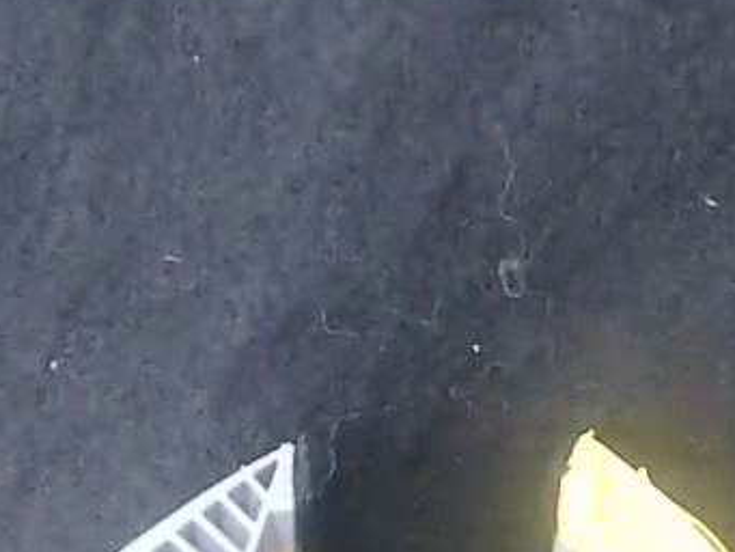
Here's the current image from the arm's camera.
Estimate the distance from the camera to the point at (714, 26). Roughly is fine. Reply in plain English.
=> As far as I can tell, the point at (714, 26) is 14cm from the camera.
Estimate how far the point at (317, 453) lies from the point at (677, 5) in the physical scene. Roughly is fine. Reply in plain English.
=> Between the point at (677, 5) and the point at (317, 453), the distance is 8cm.
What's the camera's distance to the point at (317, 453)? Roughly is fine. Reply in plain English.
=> The z-distance from the camera to the point at (317, 453) is 14cm.
